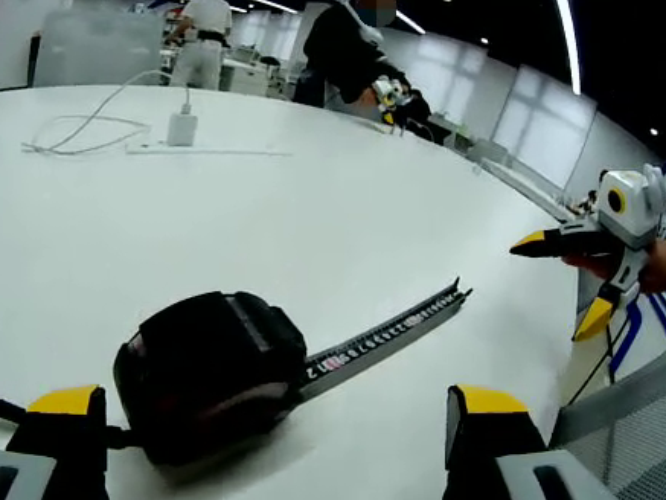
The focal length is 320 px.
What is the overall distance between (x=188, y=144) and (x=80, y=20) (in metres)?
0.75

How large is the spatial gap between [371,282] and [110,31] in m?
1.07

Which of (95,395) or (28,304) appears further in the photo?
(28,304)

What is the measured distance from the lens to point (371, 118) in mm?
1510

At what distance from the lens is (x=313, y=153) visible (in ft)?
2.13

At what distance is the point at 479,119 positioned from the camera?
191.07 inches

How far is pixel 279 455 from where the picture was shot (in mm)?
150

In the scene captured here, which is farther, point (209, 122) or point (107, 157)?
point (209, 122)

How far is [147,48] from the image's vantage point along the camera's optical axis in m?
0.78

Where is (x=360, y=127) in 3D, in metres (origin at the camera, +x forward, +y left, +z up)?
(1.197, -0.116, 0.476)

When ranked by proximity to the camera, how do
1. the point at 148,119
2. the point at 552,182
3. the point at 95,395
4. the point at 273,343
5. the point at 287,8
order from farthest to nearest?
the point at 287,8 > the point at 552,182 > the point at 148,119 > the point at 273,343 > the point at 95,395

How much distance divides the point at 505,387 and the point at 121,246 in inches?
14.67

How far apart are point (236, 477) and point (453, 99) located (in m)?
6.09

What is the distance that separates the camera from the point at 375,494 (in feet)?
0.48

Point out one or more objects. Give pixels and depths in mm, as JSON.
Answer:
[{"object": "case", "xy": [212, 372], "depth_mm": 96}, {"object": "person", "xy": [342, 46], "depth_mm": 1249}]

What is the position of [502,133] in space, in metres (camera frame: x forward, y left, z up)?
(4.659, -2.917, 1.906)

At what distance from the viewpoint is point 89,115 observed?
45.0cm

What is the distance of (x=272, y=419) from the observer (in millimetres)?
147
